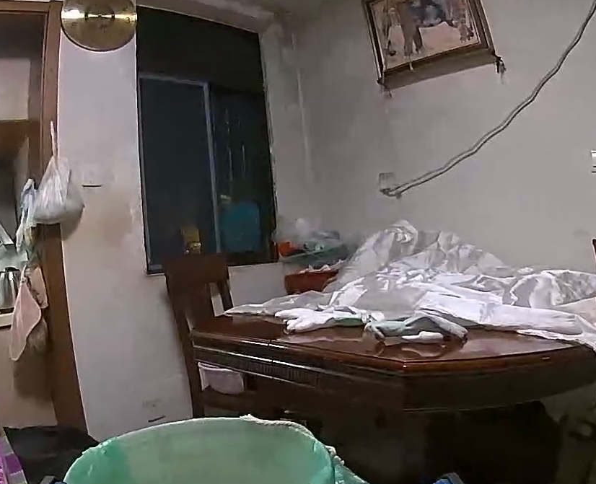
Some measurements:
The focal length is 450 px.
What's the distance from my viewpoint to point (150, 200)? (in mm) Approximately 1858 millimetres
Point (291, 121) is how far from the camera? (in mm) Approximately 2476 millimetres
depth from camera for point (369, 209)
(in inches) Approximately 84.9 inches
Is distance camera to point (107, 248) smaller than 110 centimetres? No
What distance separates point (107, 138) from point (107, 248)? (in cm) Approximately 46.7 centimetres
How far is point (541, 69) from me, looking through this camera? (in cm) Approximately 149.7 centimetres
